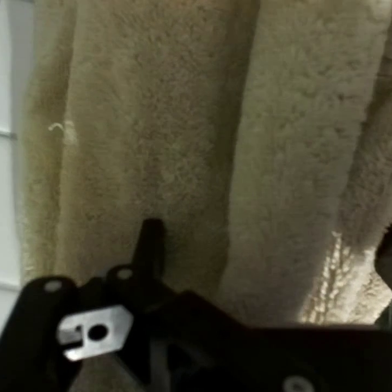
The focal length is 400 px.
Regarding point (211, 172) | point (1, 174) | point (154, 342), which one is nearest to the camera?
point (154, 342)

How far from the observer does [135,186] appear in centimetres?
14.8

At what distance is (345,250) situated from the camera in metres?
0.137

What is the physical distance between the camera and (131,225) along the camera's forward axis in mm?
150

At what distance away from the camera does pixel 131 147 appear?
0.146 meters

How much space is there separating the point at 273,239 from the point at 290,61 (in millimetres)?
52

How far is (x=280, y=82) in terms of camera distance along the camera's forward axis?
0.113 meters

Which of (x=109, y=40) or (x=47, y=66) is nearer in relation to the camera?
(x=109, y=40)

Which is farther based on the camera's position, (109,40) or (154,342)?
(109,40)

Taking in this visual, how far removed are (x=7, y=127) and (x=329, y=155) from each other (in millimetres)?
160

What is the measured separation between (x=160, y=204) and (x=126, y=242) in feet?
0.064

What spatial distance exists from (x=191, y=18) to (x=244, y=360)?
0.359 feet

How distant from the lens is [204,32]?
0.444ft

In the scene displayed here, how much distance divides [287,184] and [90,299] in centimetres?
6.5

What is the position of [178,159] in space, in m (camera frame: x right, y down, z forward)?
(-0.006, -0.013, 0.145)

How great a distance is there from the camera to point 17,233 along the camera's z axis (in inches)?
7.76

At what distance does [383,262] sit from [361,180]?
4.2 centimetres

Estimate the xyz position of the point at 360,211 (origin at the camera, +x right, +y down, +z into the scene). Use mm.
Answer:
(54, 5, 131)

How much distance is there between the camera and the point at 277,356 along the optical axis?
7.5 centimetres

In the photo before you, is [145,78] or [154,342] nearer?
[154,342]

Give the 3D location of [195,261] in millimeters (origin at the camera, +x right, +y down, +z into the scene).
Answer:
(0, 25, 151)

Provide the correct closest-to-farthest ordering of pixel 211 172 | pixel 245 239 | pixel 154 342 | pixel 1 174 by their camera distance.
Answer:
1. pixel 154 342
2. pixel 245 239
3. pixel 211 172
4. pixel 1 174

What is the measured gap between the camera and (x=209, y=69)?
13.9 cm
